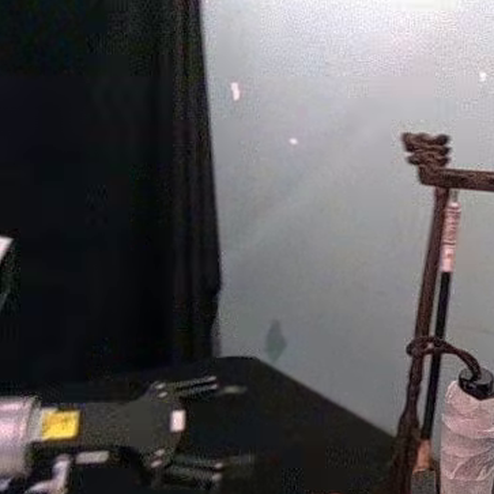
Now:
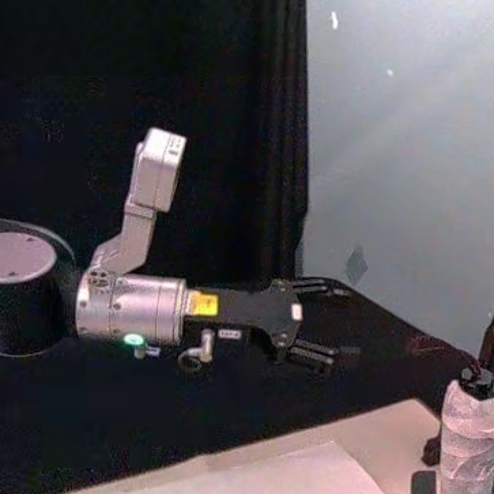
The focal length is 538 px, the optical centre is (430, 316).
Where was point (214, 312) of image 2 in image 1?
[71, 433]
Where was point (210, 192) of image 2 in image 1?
[108, 274]
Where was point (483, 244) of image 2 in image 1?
[400, 315]
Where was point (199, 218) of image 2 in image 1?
[97, 303]
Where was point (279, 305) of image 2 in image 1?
[156, 415]
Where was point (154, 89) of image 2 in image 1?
[37, 169]
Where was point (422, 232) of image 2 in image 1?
[338, 304]
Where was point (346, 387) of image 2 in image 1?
[255, 488]
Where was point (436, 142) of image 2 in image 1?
[344, 211]
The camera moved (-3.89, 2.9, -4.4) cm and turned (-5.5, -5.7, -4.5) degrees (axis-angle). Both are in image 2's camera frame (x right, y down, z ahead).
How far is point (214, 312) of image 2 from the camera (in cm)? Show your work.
In image 1: (71, 433)
Lens distortion: too large to triangulate
Estimated depth ~ 44.8 cm
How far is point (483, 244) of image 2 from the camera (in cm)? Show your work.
In image 1: (400, 315)
Lens distortion: small
Without the rotation = (400, 315) rotated by (5.5, 5.7, 4.5) degrees = (456, 263)
Disparity in x = 456 - 483 = -27 px
Pixels from centre = 456 - 430 = 26 px
Depth = (focal length * move right - pixels from centre * move ahead) / disparity = (538 * (-3.89) - 26 * (-4.4)) / (-27) = (-2092.82 - (-114.4)) / (-27) = -1978.42 / (-27) = 73.3 cm
